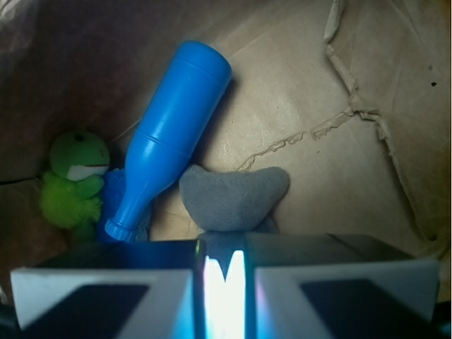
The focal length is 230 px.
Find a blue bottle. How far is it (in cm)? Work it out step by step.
Pixel: (195, 81)
Edges: (115, 238), (211, 48)
Apparent size = sqrt((211 - 115)^2 + (238 - 48)^2) = 213 px
Physical size: about 11.3 cm
Distance = focal length * physical size / apparent size = 230 * 11.3 / 213 = 12.2 cm
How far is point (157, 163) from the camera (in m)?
0.122
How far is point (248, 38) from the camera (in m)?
0.134
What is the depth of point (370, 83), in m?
0.116
